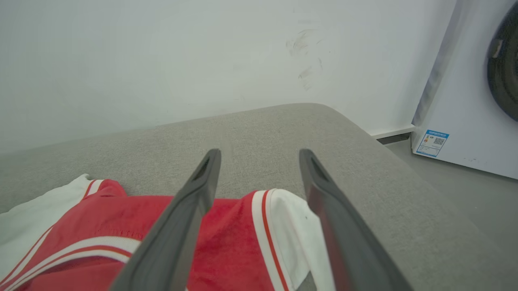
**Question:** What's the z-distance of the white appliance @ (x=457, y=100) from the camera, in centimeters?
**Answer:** 63.7 centimeters, roughly.

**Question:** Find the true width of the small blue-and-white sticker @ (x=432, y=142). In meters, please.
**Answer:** About 0.082 meters.

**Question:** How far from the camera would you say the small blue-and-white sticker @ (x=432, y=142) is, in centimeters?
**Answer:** 75.3 centimeters.

